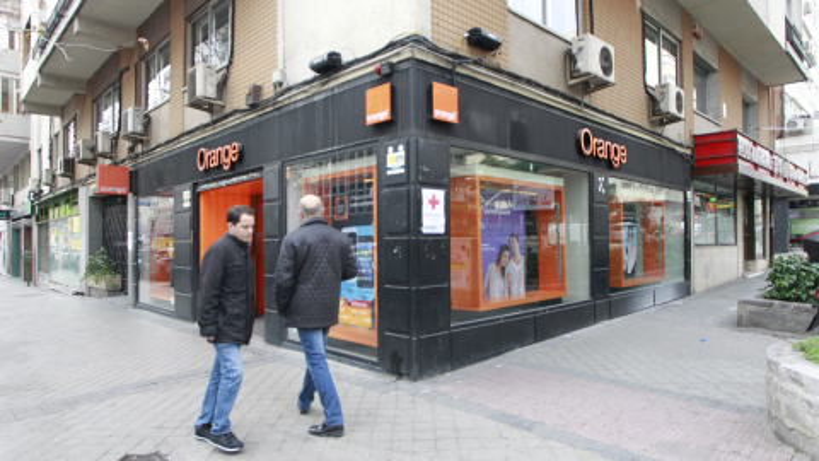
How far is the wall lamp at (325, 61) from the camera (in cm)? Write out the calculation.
Opposite edges: (310, 69), (341, 55)
True size ≈ 41.8 cm
Size in pixels = √((341 - 310)² + (69 - 55)²) = 34 px
Focal length ≈ 490 px
Depth = focal length × true size / size in pixels = 490 × 41.8 / 34 = 602.4 cm
